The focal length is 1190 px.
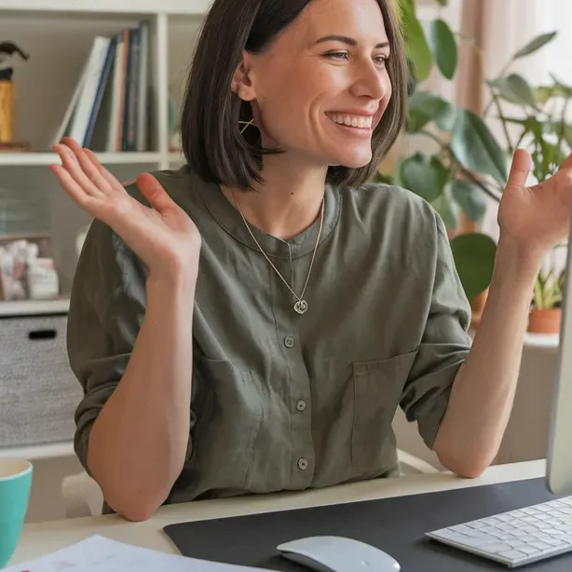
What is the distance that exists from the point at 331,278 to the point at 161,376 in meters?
0.32

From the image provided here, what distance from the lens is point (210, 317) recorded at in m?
1.41

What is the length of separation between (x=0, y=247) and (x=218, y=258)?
148 centimetres

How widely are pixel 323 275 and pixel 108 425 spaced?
352 millimetres

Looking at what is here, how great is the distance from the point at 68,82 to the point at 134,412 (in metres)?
1.96

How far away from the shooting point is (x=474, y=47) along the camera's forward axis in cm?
305

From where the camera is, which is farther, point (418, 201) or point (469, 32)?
point (469, 32)

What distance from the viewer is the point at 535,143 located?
267cm

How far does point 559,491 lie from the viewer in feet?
2.87

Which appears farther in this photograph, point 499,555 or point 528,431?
point 528,431

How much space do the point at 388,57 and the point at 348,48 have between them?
4.3 inches

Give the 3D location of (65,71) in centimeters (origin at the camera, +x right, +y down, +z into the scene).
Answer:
(-56, -55, 304)

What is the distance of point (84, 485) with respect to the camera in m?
1.79

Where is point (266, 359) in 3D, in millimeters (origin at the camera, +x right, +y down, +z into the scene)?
(-22, 86, 1415)

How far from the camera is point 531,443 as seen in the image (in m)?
2.64

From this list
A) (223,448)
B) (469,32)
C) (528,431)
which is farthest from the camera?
(469,32)

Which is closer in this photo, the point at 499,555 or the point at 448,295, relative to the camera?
the point at 499,555

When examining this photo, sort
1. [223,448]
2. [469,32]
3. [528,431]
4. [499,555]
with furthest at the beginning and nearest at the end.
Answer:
1. [469,32]
2. [528,431]
3. [223,448]
4. [499,555]

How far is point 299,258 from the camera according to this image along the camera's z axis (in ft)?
4.84

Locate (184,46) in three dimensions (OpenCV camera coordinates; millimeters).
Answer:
(-258, -611, 3015)

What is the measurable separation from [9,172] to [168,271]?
194cm

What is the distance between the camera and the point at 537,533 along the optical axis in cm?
110

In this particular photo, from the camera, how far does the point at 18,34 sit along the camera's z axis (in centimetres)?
298
